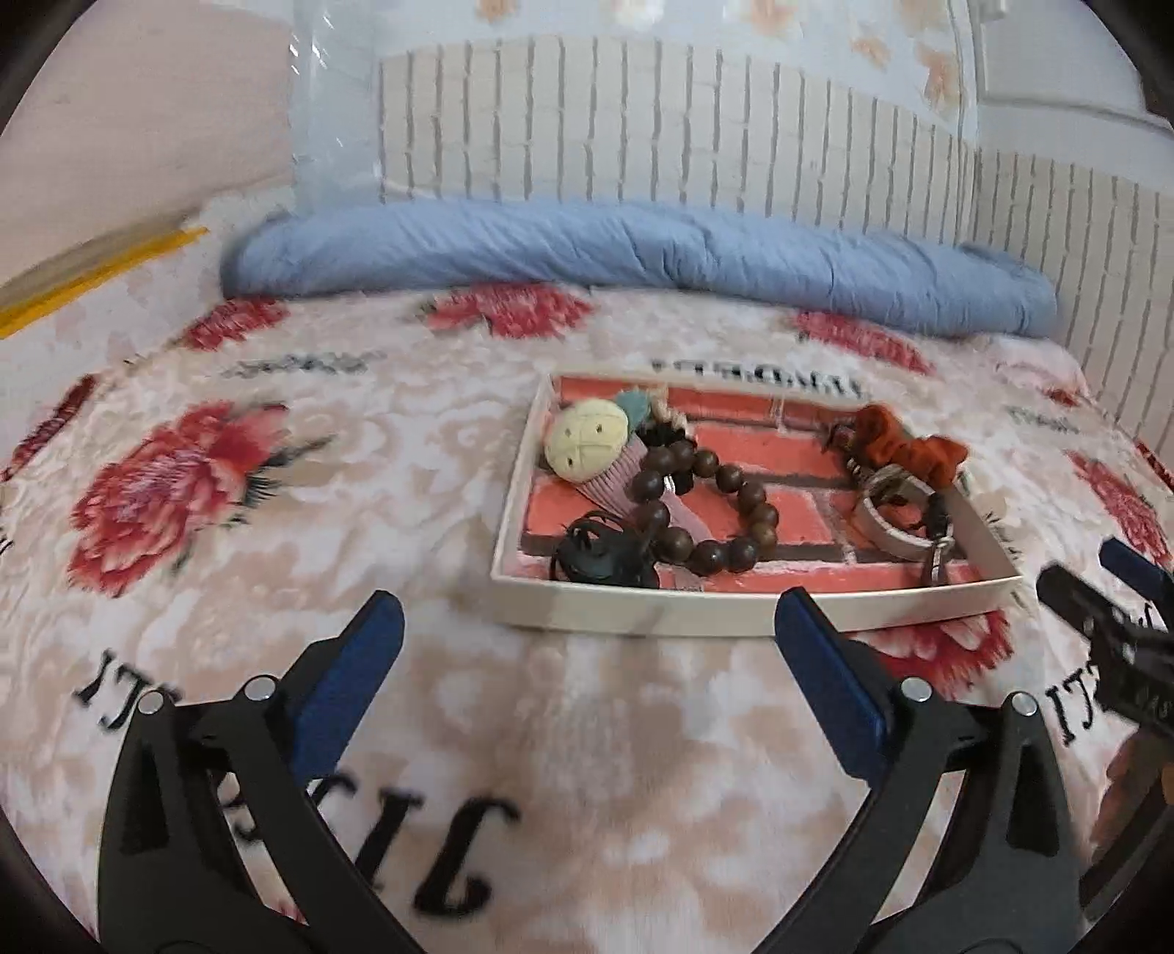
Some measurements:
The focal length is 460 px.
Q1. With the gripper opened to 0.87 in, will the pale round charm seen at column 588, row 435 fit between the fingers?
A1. nope

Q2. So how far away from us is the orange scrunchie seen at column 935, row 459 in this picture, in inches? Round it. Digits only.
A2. 10

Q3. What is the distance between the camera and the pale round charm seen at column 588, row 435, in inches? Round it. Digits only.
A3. 10

